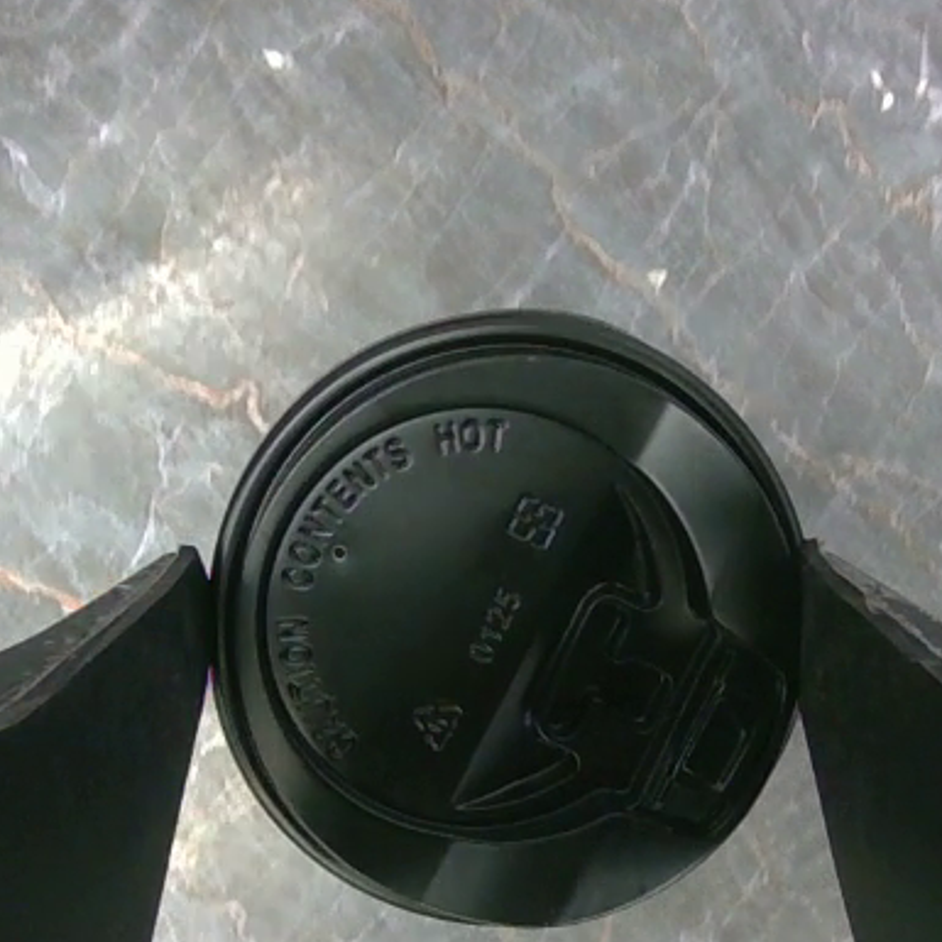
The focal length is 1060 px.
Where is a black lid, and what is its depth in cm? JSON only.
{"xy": [507, 549], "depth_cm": 13.6}
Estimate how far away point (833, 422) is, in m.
0.271
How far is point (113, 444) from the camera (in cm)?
25.5
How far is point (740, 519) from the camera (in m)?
0.141
